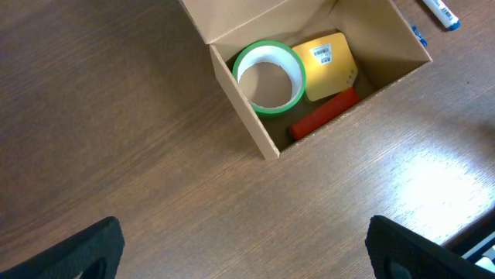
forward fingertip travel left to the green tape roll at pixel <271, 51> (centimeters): 26.4
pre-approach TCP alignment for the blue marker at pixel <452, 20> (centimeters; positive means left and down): [-29.2, -6.9]
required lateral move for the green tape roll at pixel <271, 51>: right
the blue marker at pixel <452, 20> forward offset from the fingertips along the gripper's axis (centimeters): 32.2
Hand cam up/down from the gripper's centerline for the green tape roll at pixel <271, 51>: up
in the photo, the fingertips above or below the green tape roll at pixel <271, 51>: below
